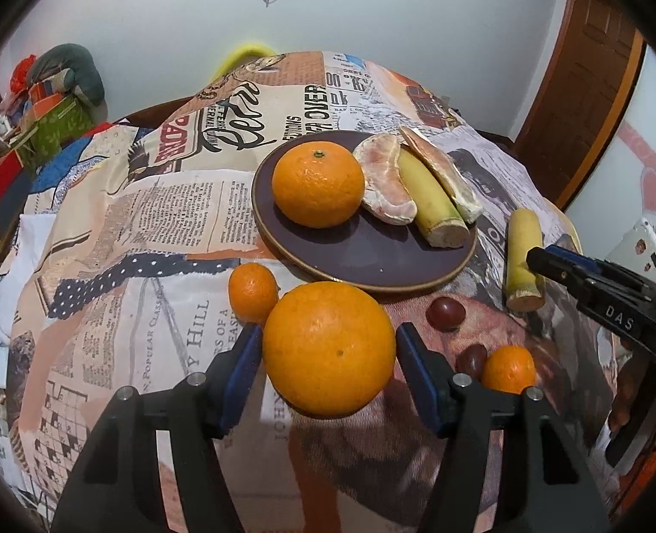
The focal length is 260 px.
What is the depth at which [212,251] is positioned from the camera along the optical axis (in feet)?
0.56

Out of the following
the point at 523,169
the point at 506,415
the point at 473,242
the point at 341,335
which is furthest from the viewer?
the point at 523,169

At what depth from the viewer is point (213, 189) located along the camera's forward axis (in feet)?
0.66

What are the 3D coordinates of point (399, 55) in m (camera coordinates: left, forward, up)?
(-0.409, 1.116, 1.219)

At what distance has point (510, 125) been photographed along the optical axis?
1.63 meters

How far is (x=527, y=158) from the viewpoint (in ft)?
5.18

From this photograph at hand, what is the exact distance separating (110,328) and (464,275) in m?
0.25

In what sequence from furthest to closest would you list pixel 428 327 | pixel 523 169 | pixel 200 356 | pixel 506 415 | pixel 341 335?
pixel 523 169 → pixel 428 327 → pixel 200 356 → pixel 341 335 → pixel 506 415

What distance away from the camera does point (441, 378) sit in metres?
0.08

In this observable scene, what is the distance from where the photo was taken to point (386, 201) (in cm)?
19.1

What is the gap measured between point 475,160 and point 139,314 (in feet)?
1.30

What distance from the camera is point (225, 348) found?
13.2 cm

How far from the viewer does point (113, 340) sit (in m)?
0.12

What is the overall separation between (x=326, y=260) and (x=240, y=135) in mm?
237

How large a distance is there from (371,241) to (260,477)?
0.17 metres

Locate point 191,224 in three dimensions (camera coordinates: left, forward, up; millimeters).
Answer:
(106, 183, 32)

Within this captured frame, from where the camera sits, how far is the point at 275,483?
0.09 meters

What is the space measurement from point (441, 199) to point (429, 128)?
251mm

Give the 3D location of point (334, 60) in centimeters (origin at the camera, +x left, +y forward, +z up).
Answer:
(-1.3, 48.3, 48.9)

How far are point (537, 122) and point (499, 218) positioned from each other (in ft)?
7.07

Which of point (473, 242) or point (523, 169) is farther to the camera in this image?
point (523, 169)

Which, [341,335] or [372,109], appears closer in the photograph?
[341,335]

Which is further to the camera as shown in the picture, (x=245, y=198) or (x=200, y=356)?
(x=245, y=198)
